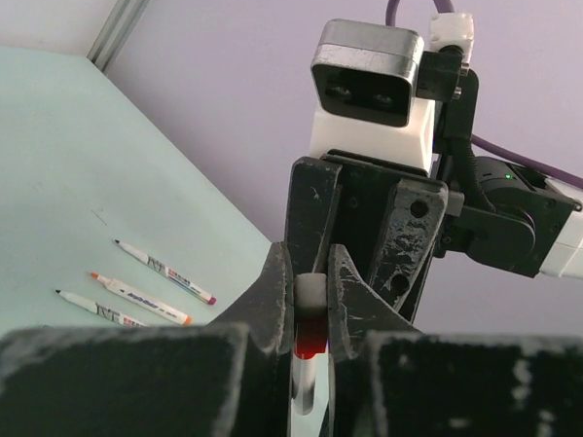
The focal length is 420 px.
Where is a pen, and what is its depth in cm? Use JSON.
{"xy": [133, 251], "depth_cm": 47.6}
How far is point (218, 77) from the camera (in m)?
0.71
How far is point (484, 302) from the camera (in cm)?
68.0
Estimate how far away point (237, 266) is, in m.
0.60
